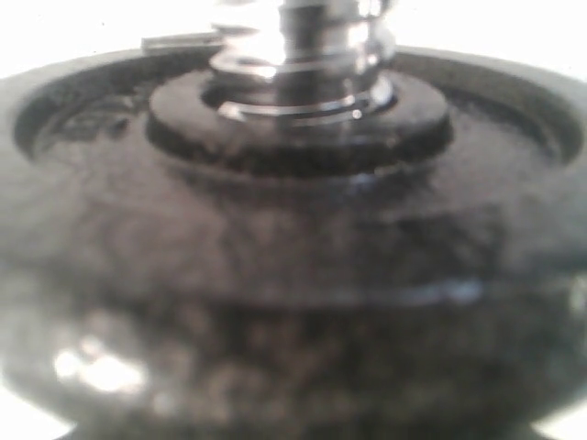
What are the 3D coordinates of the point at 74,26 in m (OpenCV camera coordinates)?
(-0.077, -0.062, 0.162)

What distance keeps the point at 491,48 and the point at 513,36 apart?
0.01m

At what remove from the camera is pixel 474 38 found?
19.1 centimetres

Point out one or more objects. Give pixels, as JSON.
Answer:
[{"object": "bar", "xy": [303, 47]}, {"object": "black disc", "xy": [293, 258]}]

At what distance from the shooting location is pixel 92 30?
16.4cm

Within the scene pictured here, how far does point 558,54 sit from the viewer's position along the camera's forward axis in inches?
7.73

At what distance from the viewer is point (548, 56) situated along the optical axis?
7.71 inches

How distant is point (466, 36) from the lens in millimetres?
191

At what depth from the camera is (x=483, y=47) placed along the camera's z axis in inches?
7.54

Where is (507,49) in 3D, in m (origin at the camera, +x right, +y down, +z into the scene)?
(0.091, -0.063, 0.193)

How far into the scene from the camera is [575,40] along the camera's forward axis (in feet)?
0.65

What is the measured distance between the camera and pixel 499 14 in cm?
19.2
